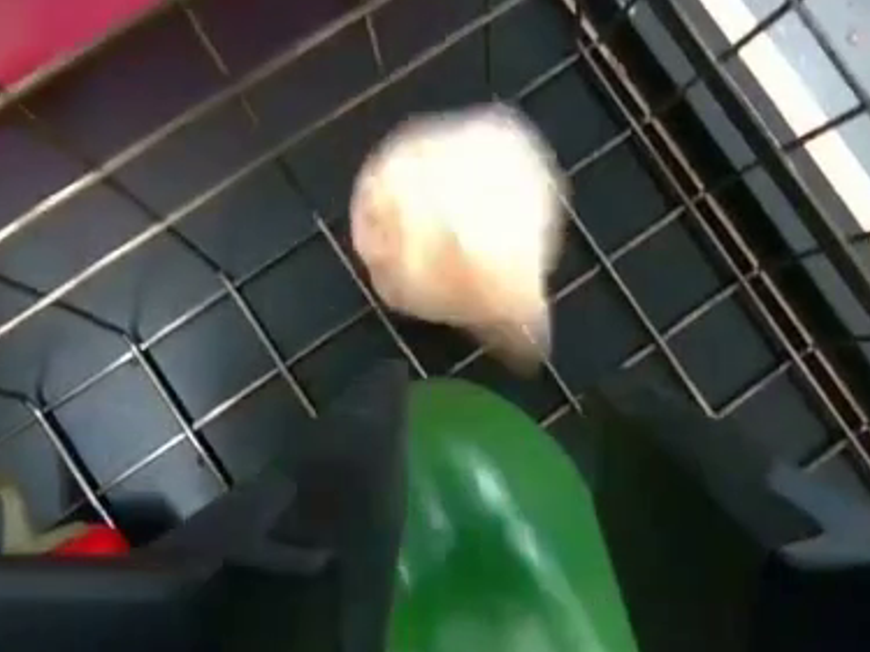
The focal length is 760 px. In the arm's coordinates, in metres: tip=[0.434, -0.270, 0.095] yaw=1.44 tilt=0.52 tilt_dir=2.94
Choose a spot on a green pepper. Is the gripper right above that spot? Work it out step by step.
Green pepper: at (509, 625)
Spot straight below the gripper: (493, 401)
Offset right in the picture ≈ 0.002 m
Offset up in the picture ≈ -0.035 m
Picture right, in the arm's axes = (cos(yaw), sin(yaw)) = (cos(1.44), sin(1.44)) = (0.130, 0.991)
Picture up, in the arm's axes = (-sin(yaw), cos(yaw)) = (-0.991, 0.130)
Move = offset right · picture right + offset up · picture up = 0.002 · (0.130, 0.991) + (-0.035) · (-0.991, 0.130) = (0.035, -0.003) m
Goal = tip + move = (0.434, -0.270) + (0.035, -0.003) = (0.469, -0.273) m
Distance to move = √(0.035² + (-0.003)²) = 0.035 m
Lined up (within 0.02 m)? 0.035 ≥ 0.02, so no
